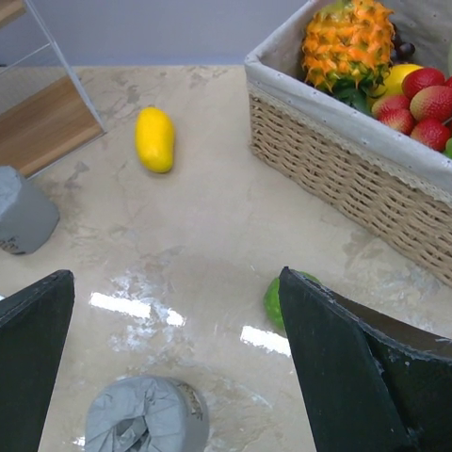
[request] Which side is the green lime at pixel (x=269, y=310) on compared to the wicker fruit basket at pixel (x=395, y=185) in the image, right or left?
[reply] left
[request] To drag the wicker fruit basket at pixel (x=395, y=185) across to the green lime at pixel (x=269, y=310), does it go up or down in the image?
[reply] down
